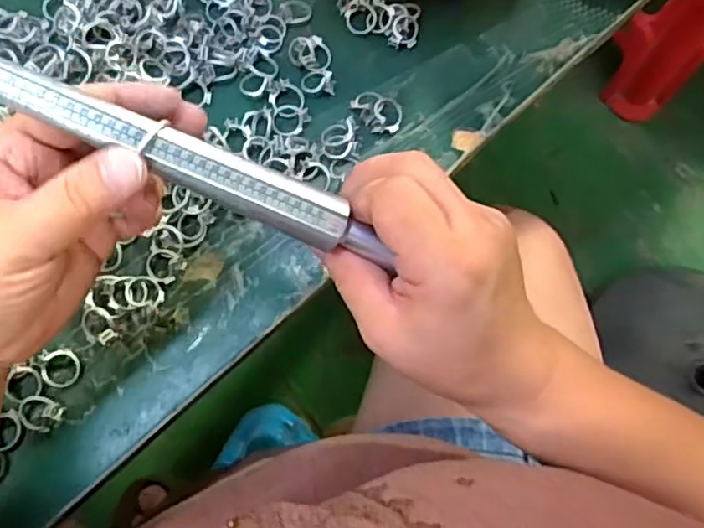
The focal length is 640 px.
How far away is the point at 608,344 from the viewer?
112.9cm

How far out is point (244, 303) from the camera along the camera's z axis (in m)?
0.349

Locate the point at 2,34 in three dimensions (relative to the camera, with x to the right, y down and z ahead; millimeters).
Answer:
(-213, -140, 371)

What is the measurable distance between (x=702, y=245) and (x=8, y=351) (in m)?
1.159

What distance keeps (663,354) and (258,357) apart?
645mm

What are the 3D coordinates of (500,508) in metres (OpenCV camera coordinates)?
(0.049, 0.080, 0.224)

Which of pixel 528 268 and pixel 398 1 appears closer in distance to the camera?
pixel 398 1

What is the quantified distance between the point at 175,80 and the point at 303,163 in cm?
9.4

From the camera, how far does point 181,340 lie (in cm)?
34.0

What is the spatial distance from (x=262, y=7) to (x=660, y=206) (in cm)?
101.1

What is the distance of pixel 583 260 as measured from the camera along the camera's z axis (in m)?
1.130

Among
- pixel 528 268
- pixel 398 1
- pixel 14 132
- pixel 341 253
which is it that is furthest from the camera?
pixel 528 268

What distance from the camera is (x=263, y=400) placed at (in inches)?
41.33

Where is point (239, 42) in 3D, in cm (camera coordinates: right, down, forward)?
(-6.9, -13.7, 38.0)

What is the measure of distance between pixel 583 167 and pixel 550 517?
979mm

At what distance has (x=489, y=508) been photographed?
0.734ft

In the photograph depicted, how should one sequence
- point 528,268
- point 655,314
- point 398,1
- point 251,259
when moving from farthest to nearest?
point 655,314 > point 528,268 > point 398,1 > point 251,259

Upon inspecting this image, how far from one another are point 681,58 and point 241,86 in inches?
38.08

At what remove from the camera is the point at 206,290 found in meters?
0.347

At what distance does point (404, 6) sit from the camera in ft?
1.282

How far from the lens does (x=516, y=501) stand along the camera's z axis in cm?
22.9

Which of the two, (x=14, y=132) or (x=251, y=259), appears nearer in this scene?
(x=14, y=132)
